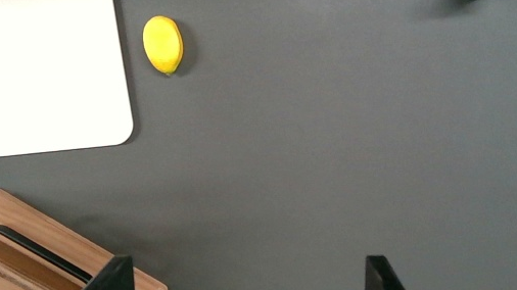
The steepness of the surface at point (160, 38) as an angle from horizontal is 6°.
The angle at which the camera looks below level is 77°.
